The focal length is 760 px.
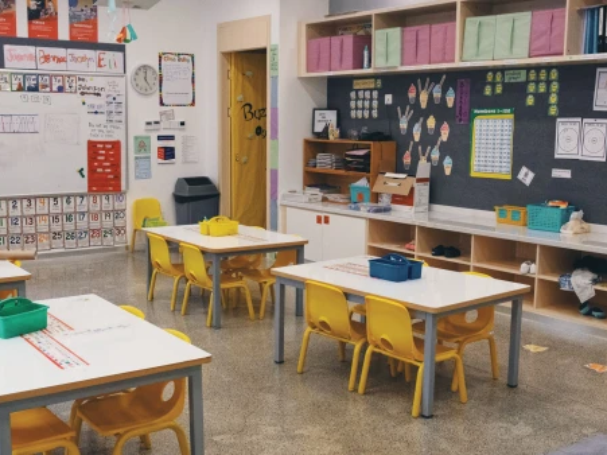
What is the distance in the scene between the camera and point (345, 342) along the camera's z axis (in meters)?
4.84

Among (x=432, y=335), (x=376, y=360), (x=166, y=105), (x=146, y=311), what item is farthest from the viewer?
(x=166, y=105)

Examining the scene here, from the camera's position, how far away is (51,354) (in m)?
3.02

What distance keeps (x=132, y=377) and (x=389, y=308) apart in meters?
1.65

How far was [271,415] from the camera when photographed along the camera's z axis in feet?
13.6

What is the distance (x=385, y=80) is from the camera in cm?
788

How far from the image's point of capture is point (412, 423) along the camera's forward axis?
406 centimetres

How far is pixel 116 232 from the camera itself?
9.08 metres

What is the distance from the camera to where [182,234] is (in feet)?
20.9

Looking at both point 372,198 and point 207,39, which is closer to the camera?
point 372,198

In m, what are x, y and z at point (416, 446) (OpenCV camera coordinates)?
(0.56, 1.08, 3.78)

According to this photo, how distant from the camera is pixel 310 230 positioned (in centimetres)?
794

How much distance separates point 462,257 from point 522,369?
1.94m

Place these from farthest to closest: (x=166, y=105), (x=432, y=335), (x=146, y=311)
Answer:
(x=166, y=105) → (x=146, y=311) → (x=432, y=335)

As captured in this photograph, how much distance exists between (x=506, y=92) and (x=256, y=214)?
12.8ft

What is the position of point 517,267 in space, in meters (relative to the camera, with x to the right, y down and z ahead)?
(1.79, 0.33, 6.40)

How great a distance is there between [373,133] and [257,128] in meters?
2.12

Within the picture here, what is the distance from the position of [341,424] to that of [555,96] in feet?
12.1

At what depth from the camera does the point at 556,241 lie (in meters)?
5.76

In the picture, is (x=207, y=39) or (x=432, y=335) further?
(x=207, y=39)

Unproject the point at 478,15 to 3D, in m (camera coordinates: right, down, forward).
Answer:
(1.53, -1.85, 6.68)

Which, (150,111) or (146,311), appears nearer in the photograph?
(146,311)

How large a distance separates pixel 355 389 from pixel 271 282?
172cm
